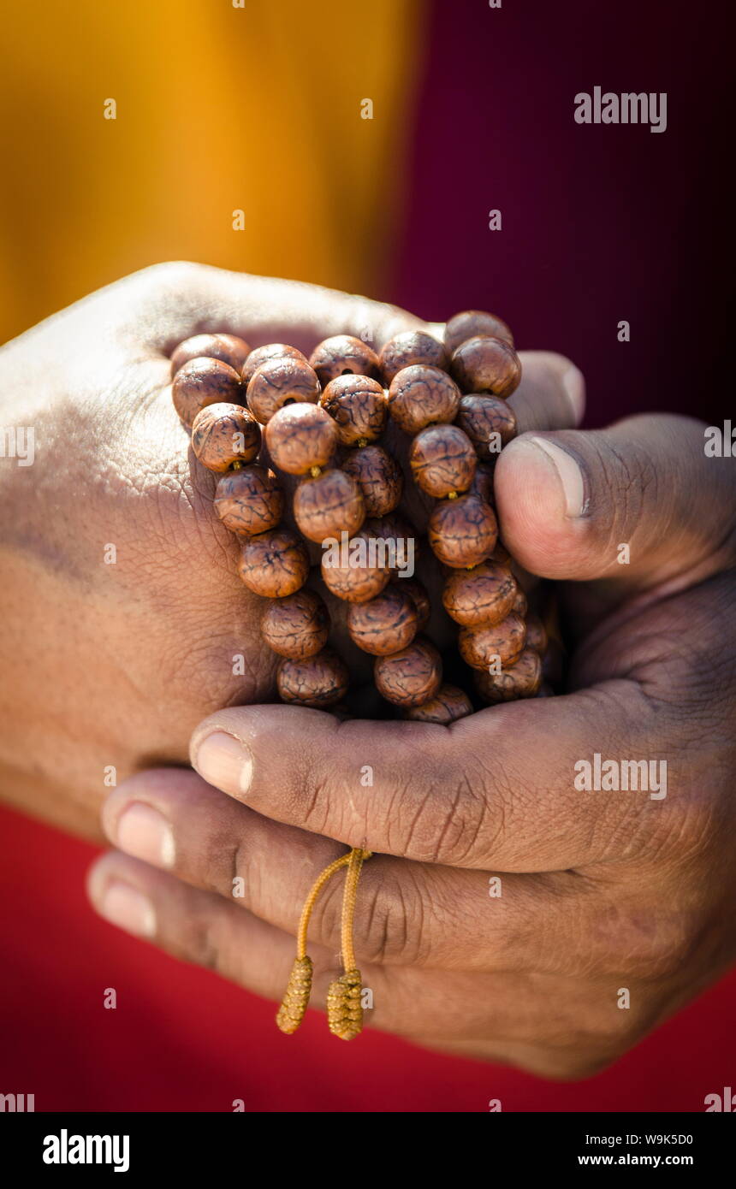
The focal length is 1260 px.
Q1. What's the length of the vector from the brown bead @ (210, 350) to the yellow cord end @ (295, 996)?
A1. 15.9cm.

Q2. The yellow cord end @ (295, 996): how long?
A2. 1.9cm.

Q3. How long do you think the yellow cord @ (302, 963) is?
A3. 4.4cm.

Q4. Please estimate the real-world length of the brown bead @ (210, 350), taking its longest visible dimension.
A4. 2.0cm.

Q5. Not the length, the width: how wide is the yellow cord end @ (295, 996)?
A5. 0.6cm.

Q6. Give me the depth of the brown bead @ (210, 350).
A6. 31.4cm.

